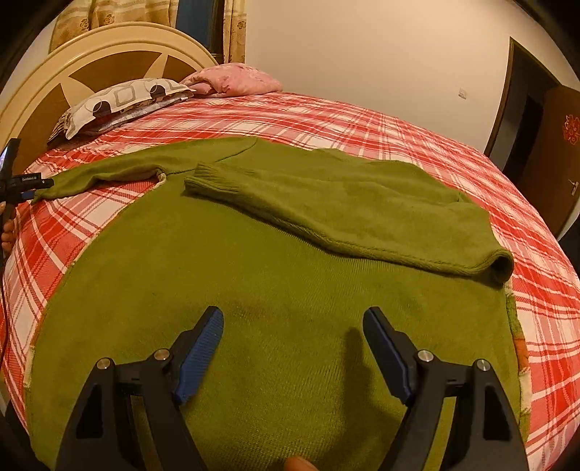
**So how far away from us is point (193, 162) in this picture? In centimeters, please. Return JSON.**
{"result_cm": 25.5}

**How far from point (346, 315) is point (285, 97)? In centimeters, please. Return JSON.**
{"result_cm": 109.1}

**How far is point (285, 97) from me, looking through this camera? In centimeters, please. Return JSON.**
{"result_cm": 89.2}

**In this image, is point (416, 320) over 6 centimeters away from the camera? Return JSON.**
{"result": true}

